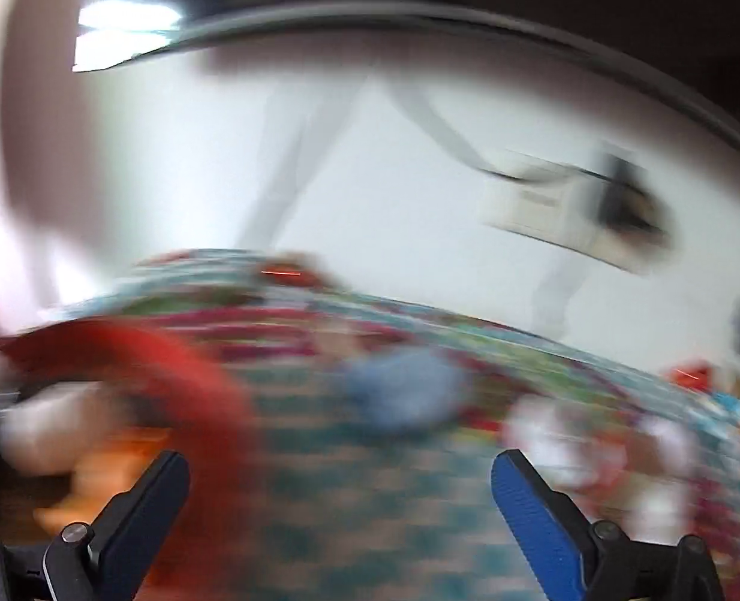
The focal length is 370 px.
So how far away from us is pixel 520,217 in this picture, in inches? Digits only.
14.9
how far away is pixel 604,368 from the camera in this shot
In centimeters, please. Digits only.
38.7
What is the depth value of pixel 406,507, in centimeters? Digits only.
21.1
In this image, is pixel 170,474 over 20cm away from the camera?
No
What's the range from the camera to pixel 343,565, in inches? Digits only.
6.6
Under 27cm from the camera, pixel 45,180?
No
